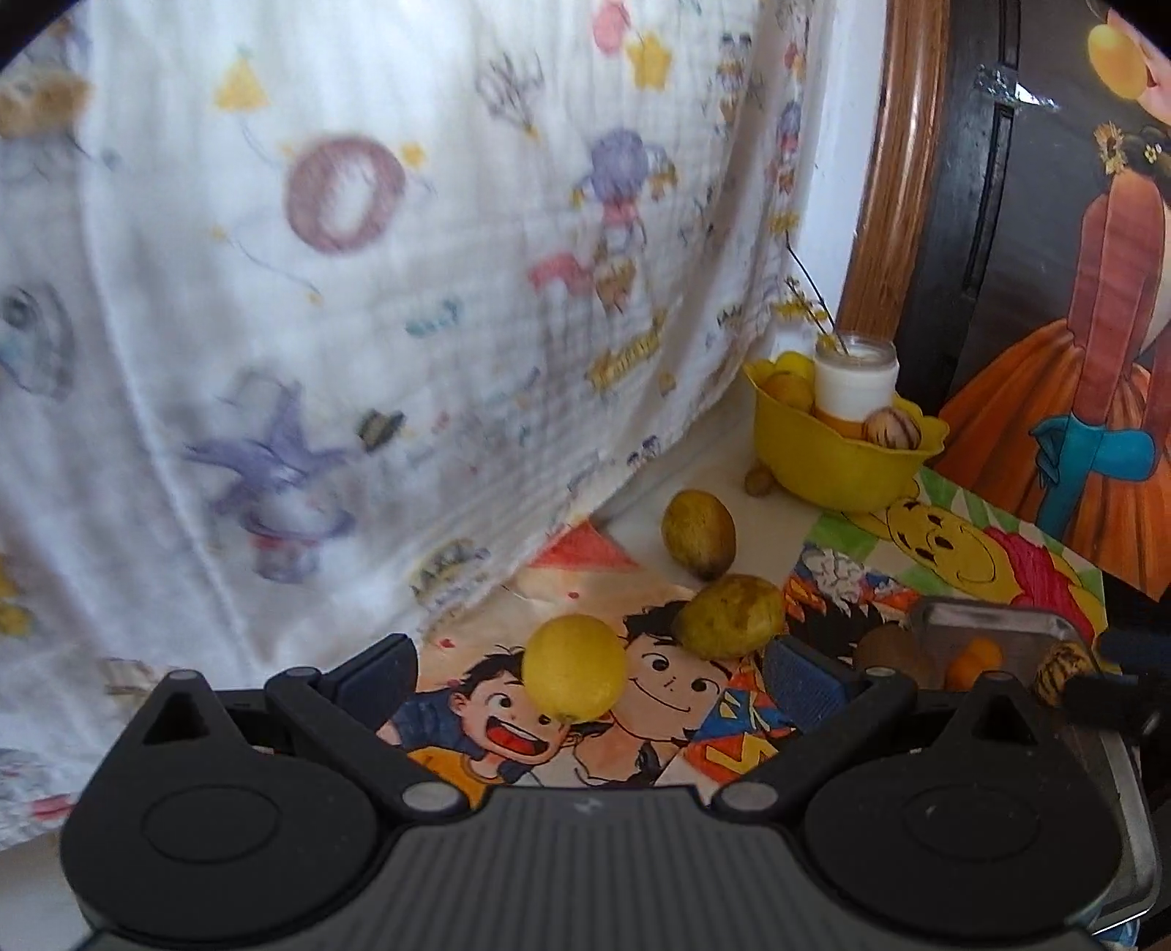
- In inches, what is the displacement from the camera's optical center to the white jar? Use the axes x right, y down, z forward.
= 9.2, -4.3, 16.7
